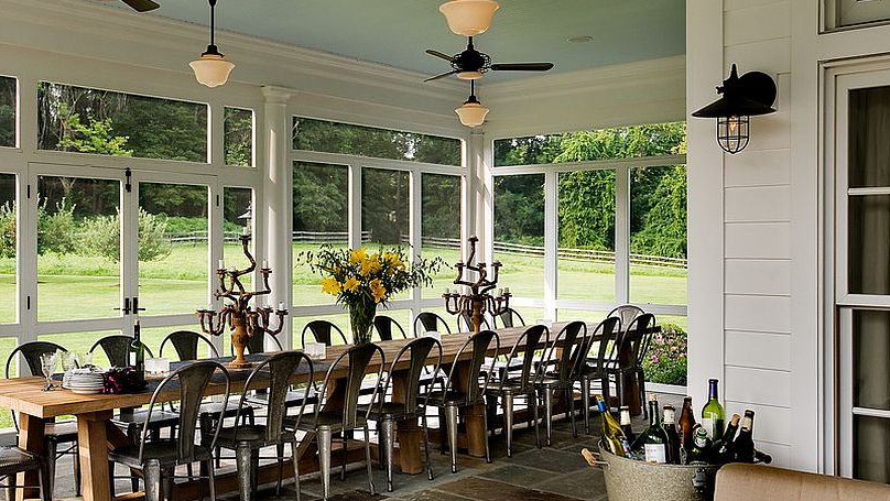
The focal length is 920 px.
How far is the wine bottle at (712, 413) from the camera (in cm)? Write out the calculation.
Edges: (716, 378), (711, 440)
Actual span ~ 19.2 cm
Span in the image = sqrt((716 - 711)**2 + (440 - 378)**2) = 62 px
Distance from the camera = focal length * actual span / span in the image = 920 * 19.2 / 62 = 284.9 cm
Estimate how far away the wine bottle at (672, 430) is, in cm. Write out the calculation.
Edges: (668, 404), (675, 464)
Actual span ~ 17.7 cm
Span in the image = sqrt((675 - 668)**2 + (464 - 404)**2) = 60 px
Distance from the camera = focal length * actual span / span in the image = 920 * 17.7 / 60 = 271.4 cm
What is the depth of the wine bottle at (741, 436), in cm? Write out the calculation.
Edges: (746, 409), (746, 462)
Actual span ~ 15.5 cm
Span in the image = 462 - 409 = 53 px
Distance from the camera = focal length * actual span / span in the image = 920 * 15.5 / 53 = 269.1 cm
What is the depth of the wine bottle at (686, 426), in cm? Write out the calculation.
Edges: (686, 396), (686, 450)
Actual span ~ 15.9 cm
Span in the image = 450 - 396 = 54 px
Distance from the camera = focal length * actual span / span in the image = 920 * 15.9 / 54 = 270.9 cm
